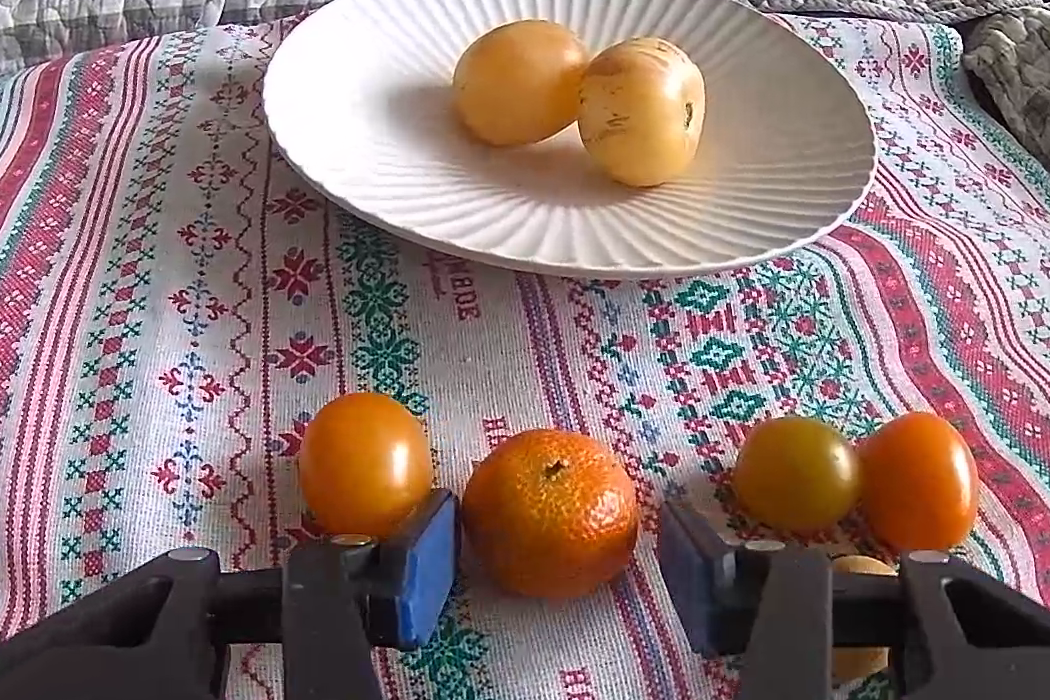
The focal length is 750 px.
depth of the cloth at (71, 309)
=> About 19.7 centimeters
Depth comparison between the white ribbed plate at (355, 93) and the tangerine at (549, 512): which is farther?
=> The white ribbed plate
To grasp the tangerine at (549, 512), what opening width is needed?
=> About 3.6 centimeters
